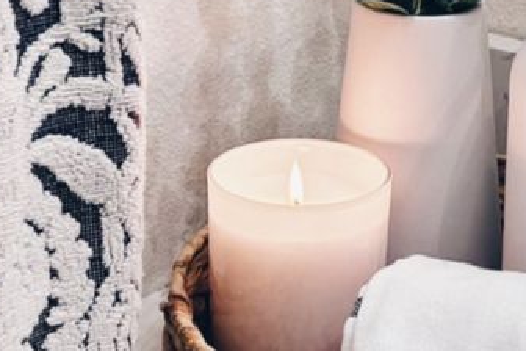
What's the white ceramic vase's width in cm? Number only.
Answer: 6.5
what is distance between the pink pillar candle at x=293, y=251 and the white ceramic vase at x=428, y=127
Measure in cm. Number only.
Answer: 10.5
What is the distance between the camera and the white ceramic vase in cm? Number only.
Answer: 97.9
